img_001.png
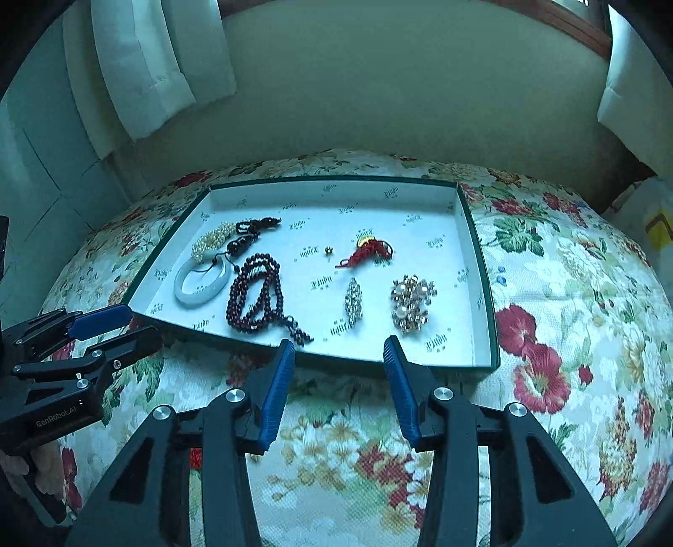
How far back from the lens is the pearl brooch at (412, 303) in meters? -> 0.188
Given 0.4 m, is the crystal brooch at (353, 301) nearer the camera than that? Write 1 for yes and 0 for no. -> 1
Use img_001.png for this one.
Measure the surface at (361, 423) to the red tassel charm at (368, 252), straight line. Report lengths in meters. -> 0.146
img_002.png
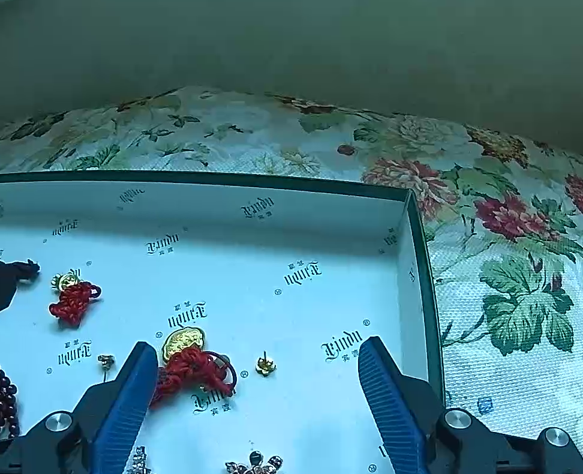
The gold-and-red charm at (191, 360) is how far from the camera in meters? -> 0.138
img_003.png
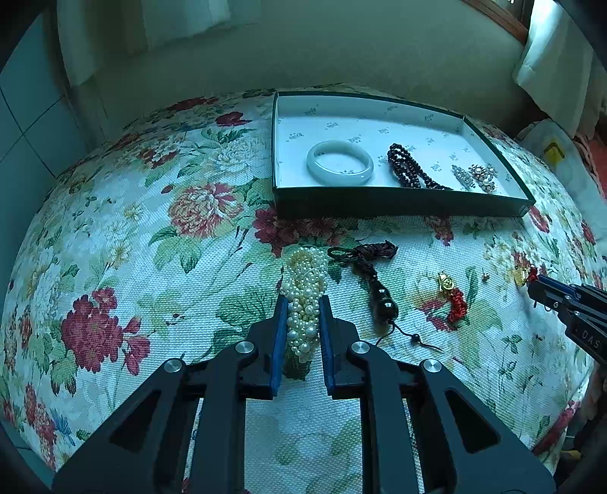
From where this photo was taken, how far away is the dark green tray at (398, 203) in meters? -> 0.185
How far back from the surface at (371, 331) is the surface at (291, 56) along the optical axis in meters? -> 0.261
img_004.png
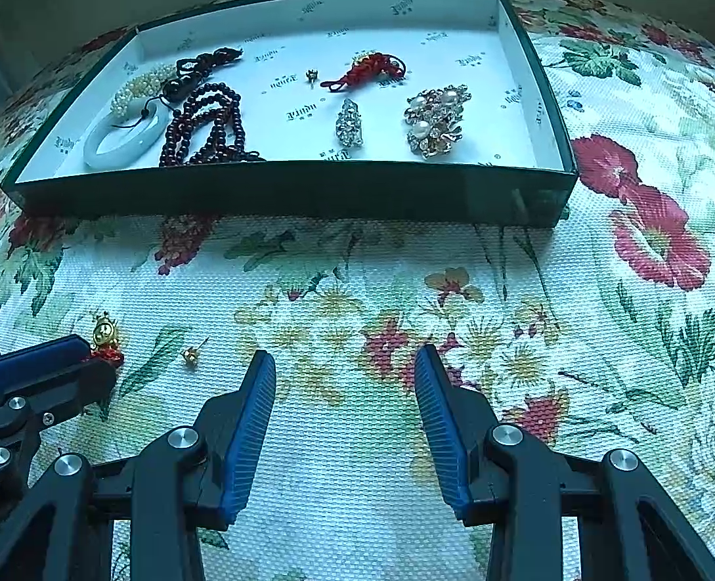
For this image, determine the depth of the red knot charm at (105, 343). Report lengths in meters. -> 0.157
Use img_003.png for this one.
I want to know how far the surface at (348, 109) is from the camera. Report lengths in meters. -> 0.304
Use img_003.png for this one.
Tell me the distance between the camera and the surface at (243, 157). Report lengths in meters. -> 0.243
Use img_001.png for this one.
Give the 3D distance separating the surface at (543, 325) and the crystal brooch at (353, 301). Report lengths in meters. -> 0.173
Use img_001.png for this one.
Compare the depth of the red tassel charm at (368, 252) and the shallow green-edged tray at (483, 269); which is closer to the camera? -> shallow green-edged tray
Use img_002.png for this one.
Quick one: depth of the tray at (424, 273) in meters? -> 0.146
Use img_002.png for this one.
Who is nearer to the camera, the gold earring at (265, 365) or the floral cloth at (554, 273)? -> gold earring
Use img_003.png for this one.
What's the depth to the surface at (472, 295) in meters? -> 0.158
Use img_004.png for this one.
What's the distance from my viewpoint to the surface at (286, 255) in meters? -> 0.173
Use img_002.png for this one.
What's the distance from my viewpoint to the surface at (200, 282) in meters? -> 0.178
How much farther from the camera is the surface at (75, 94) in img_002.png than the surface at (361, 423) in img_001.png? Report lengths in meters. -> 0.239
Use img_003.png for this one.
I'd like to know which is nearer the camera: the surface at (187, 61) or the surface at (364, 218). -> surface at (364, 218)
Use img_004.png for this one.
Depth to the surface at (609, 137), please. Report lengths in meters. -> 0.189
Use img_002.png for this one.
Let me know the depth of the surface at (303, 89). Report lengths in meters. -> 0.400
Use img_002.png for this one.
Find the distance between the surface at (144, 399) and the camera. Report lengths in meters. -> 0.092
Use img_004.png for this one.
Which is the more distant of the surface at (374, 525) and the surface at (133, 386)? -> surface at (133, 386)
